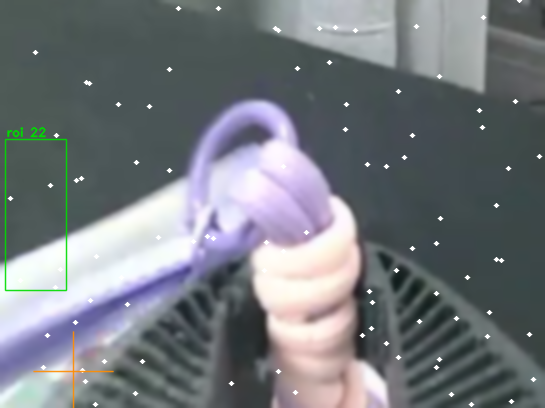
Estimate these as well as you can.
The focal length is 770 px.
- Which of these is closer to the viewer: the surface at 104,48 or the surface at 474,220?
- The surface at 474,220, I think.
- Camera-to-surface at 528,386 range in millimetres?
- It's 93 millimeters away.
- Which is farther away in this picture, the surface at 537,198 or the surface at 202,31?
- The surface at 202,31 is further.
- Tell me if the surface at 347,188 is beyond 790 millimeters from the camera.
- No
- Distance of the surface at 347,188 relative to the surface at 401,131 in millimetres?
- Roughly 48 millimeters in a straight line.
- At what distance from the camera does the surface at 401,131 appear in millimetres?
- Close to 400 millimeters.
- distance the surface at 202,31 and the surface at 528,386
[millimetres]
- About 372 millimeters, straight-line.
